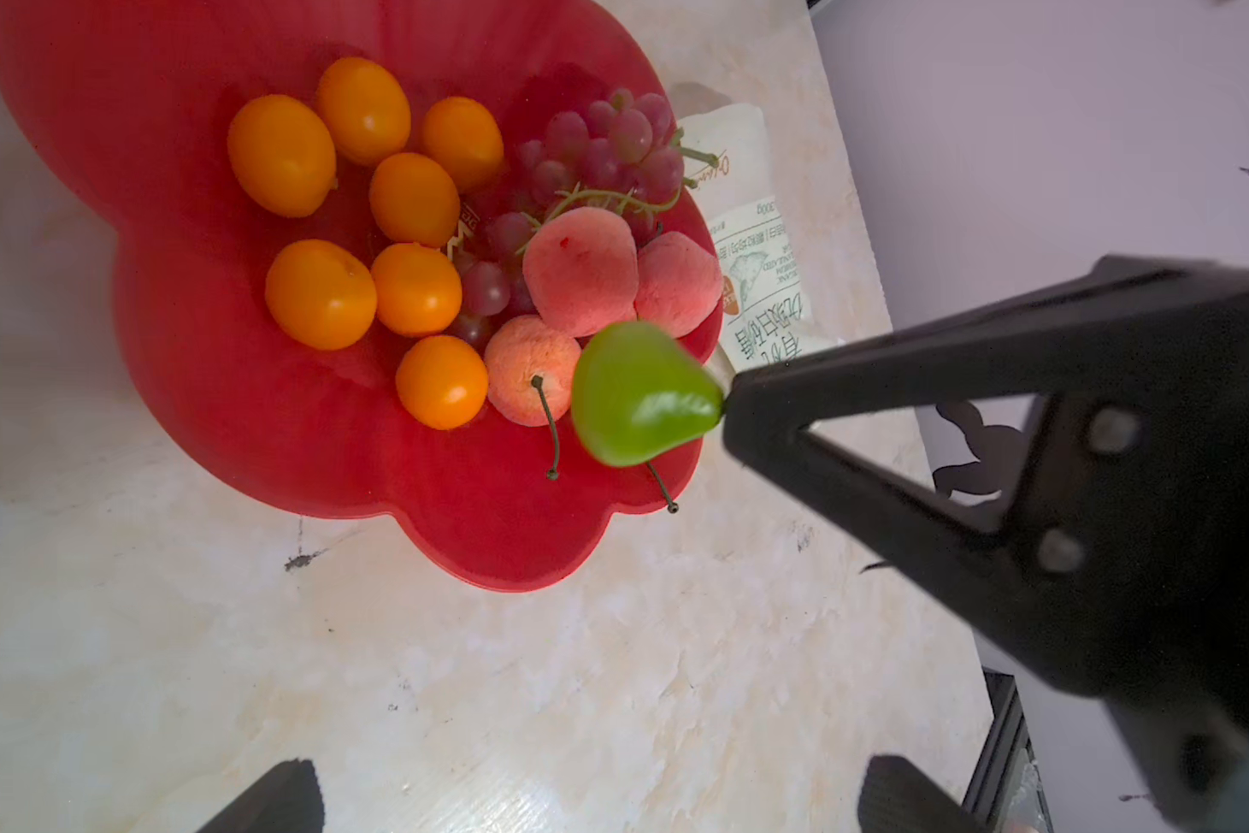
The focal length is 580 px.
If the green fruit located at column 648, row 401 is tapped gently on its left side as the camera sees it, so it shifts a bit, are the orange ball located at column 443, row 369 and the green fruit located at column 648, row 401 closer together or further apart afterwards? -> further apart
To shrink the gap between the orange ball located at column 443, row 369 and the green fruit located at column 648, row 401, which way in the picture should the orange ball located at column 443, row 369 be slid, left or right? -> right
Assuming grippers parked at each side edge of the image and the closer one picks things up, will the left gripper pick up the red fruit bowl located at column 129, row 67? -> yes
